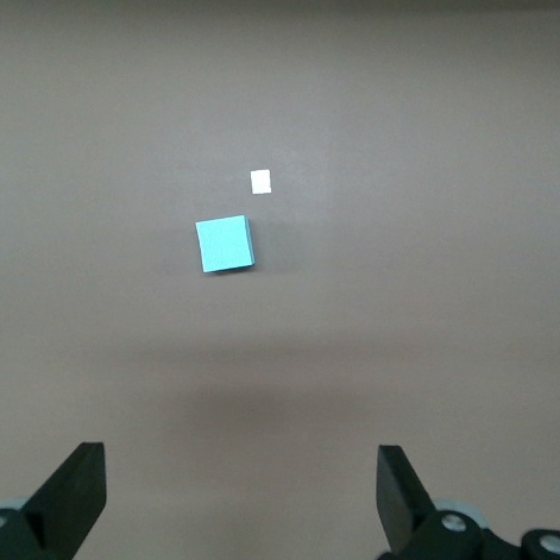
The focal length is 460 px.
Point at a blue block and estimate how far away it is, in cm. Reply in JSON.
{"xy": [225, 238], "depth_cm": 55.5}
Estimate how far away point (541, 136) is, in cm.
59.9
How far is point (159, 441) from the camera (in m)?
0.635
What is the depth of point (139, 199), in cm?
61.0
